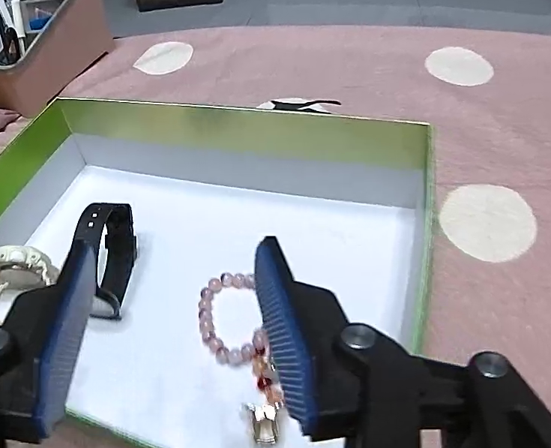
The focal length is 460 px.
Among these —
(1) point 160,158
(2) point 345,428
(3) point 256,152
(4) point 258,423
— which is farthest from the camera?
(1) point 160,158

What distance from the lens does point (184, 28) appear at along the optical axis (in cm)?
152.4

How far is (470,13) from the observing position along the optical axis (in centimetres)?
141.2

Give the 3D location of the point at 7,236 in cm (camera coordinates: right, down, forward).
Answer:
(-19.1, 1.5, 29.5)

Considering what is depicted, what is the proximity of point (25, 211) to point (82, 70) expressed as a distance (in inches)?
9.97

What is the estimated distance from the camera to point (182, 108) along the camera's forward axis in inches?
11.58

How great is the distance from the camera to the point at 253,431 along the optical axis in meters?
0.224

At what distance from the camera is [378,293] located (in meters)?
0.273

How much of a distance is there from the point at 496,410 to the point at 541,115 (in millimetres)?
377

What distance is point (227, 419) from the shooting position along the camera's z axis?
229 millimetres

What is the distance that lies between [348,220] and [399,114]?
0.132 meters

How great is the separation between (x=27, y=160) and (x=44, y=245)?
0.066m

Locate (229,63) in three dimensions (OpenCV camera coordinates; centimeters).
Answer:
(-4.7, -16.9, 46.6)

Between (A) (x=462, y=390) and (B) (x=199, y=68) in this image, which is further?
(B) (x=199, y=68)

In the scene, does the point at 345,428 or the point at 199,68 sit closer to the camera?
the point at 345,428

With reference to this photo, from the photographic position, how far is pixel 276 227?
12.38 inches

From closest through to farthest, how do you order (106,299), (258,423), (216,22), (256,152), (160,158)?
(258,423) → (106,299) → (256,152) → (160,158) → (216,22)

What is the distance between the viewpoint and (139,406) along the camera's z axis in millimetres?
235

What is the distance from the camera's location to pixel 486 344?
0.799ft

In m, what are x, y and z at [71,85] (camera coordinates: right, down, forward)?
(-0.230, -0.154, 0.471)

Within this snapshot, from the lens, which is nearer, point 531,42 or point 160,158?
point 160,158

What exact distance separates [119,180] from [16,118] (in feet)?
0.629

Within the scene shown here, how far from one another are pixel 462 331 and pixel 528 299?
0.050 m
